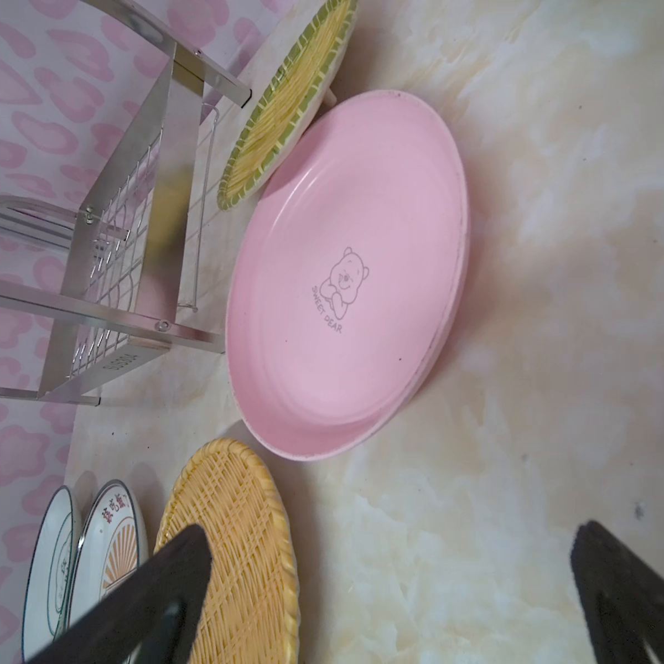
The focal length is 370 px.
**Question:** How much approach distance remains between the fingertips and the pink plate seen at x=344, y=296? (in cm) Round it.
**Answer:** I'd say 16 centimeters.

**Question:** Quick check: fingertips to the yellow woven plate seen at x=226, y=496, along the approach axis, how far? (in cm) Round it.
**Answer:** 12 centimeters.

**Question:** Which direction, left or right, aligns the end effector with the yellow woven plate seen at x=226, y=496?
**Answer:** Pretty sure it's left.

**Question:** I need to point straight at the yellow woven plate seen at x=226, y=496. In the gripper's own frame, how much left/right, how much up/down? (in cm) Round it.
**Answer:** It's 11 centimeters to the left and 12 centimeters down.

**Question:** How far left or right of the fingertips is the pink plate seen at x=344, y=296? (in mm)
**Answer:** Should be 28 millimeters to the left.

